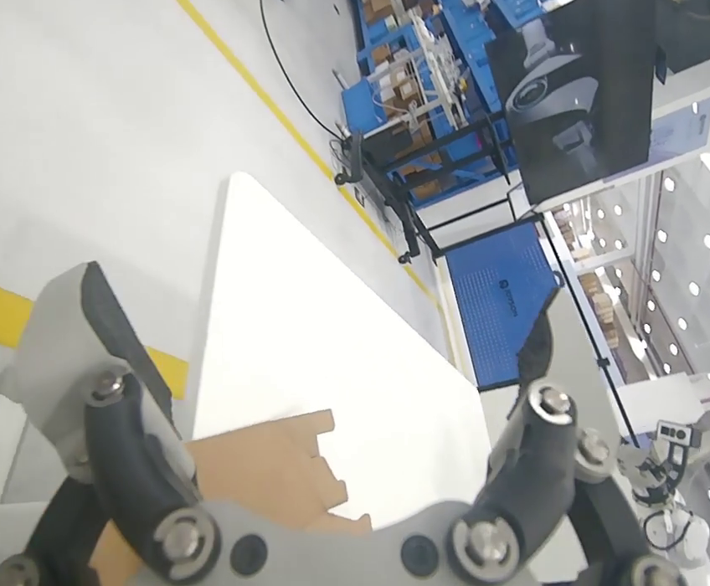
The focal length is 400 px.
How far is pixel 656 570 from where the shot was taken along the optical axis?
68 mm

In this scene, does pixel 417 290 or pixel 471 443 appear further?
pixel 417 290

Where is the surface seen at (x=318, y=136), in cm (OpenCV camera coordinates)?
(-22.6, -97.7, 244.5)

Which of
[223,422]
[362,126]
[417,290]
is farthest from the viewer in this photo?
[417,290]

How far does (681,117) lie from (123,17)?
12.469 feet

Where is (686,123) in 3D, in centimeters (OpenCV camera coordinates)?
(263.3, -134.0, 306.6)

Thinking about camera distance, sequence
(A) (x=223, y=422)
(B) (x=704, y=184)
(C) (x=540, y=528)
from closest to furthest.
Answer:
(C) (x=540, y=528), (A) (x=223, y=422), (B) (x=704, y=184)

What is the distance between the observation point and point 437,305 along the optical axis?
3.893 metres

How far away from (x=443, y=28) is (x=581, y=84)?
2321mm

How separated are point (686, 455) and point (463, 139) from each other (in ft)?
8.499

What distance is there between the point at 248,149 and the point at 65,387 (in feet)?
5.614

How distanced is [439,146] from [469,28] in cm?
184.5

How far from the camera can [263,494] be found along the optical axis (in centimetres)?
26.6

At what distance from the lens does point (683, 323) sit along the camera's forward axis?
18.413ft

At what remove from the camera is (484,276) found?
413.2cm

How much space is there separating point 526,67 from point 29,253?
93.01 inches

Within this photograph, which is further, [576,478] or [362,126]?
[362,126]

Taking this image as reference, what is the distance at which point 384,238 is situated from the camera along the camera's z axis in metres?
2.990

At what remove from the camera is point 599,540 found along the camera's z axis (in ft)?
0.254

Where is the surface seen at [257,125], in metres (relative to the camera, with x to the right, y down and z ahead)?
(-0.445, -0.762, 1.775)

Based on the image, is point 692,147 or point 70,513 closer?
point 70,513

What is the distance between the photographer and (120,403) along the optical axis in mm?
77

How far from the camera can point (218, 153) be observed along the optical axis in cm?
142.2
